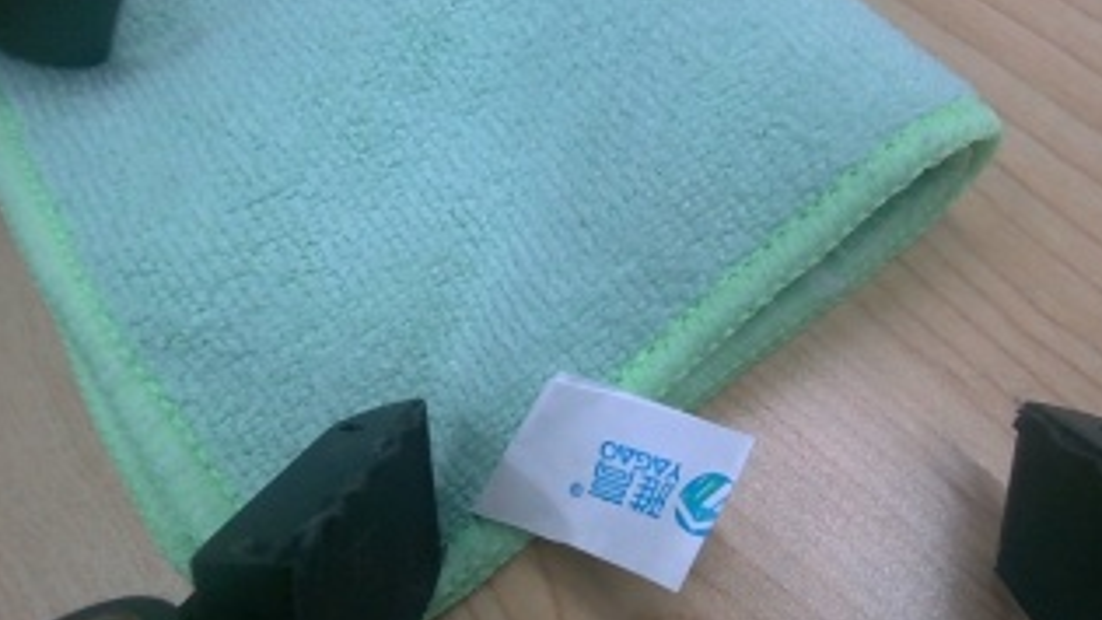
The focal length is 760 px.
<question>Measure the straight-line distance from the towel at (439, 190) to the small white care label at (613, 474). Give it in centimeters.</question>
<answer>4.8</answer>
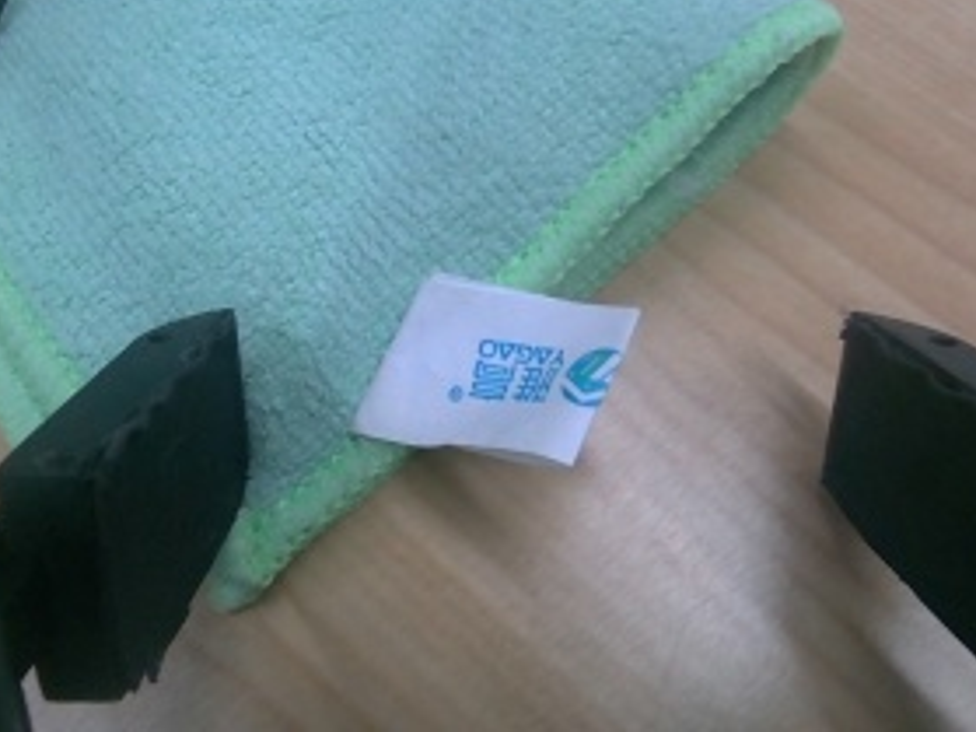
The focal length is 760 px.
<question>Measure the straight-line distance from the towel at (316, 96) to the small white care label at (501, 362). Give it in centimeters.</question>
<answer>4.6</answer>
